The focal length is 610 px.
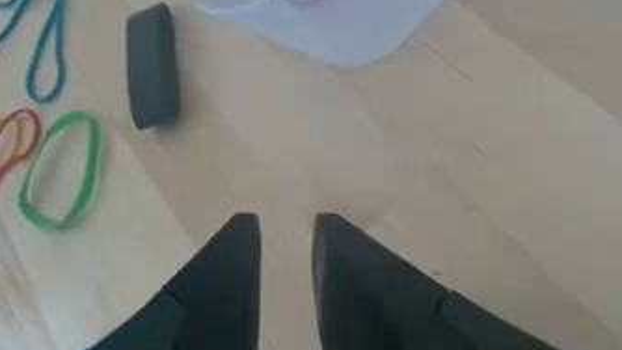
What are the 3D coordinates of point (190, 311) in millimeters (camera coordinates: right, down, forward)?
(-14, 15, 68)

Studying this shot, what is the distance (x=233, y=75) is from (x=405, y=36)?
7.7cm

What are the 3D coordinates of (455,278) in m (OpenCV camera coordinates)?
(0.045, 0.033, 0.204)

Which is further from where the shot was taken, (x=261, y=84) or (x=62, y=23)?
(x=62, y=23)

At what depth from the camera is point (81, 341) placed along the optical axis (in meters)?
0.28

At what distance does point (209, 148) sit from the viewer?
10.28 inches

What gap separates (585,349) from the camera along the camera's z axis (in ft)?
0.61

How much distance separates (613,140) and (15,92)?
0.996ft

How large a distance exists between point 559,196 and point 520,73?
4.2 cm

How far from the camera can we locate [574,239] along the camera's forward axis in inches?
7.51

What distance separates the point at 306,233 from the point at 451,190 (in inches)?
2.21

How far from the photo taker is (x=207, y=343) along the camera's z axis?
62mm

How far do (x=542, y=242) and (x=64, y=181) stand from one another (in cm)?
22.6

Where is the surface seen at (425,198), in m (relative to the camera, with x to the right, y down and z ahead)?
(0.038, 0.008, 0.213)

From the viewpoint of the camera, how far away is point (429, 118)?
0.714ft

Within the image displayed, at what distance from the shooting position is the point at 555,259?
7.56 inches

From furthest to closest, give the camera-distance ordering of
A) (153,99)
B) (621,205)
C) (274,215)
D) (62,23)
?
(62,23) > (153,99) > (274,215) > (621,205)

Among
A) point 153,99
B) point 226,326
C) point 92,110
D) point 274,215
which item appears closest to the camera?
point 226,326

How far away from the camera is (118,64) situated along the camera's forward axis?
0.979 ft

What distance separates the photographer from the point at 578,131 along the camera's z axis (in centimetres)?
19.5

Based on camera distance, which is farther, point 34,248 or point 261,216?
point 34,248
